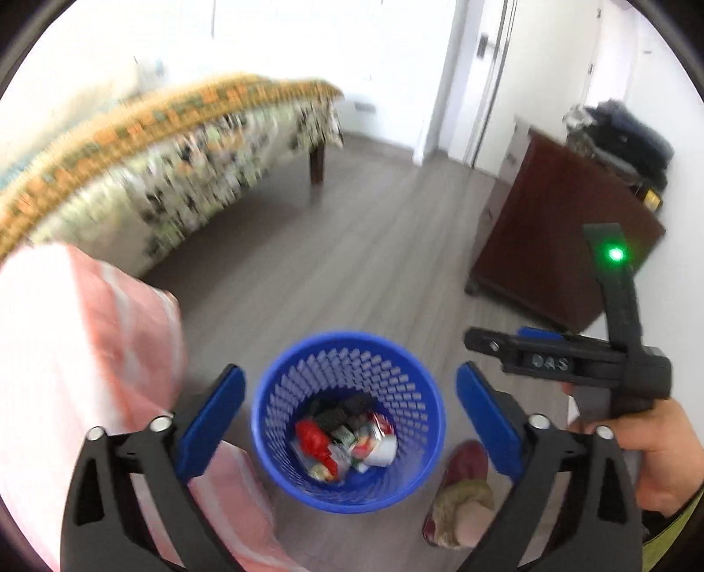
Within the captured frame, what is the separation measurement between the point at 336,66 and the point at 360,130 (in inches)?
19.70

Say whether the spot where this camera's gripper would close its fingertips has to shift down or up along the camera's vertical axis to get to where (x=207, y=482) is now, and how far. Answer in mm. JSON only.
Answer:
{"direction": "down", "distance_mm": 124}

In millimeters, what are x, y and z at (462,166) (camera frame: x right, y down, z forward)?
(801, -929, 1677)

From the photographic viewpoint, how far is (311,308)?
74.7 centimetres

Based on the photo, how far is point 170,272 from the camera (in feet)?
2.510

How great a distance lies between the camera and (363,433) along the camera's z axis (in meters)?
0.454

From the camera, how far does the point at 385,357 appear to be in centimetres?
40.7

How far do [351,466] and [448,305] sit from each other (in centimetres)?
56.0

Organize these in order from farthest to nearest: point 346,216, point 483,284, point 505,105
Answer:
point 505,105 → point 346,216 → point 483,284

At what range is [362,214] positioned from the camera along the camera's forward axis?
1.071 metres

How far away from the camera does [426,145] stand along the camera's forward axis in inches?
59.21

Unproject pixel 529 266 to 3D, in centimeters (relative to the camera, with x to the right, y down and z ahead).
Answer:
(52.8, -8.3, 67.0)

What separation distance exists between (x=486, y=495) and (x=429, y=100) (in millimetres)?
1773

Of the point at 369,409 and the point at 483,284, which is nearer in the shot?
the point at 369,409

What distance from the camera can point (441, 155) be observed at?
176.7cm

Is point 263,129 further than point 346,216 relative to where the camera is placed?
No

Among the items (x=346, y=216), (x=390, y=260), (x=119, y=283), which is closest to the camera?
(x=119, y=283)

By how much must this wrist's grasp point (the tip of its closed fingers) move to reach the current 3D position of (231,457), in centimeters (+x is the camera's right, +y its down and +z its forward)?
(-13.7, 15.1, 11.6)

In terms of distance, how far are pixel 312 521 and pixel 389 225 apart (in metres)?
1.001

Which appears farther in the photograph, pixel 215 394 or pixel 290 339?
pixel 290 339

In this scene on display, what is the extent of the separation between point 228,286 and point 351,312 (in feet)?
1.256

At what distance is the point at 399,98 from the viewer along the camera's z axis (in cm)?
130.3

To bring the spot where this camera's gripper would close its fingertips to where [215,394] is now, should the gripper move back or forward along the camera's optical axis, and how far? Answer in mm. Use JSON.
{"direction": "back", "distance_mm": 46}

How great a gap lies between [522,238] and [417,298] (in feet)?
1.202

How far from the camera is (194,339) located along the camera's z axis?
0.635 meters

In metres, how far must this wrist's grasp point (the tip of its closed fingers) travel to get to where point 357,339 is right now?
0.267

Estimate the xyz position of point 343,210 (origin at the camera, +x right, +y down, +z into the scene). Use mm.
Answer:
(-31, -349, 1079)
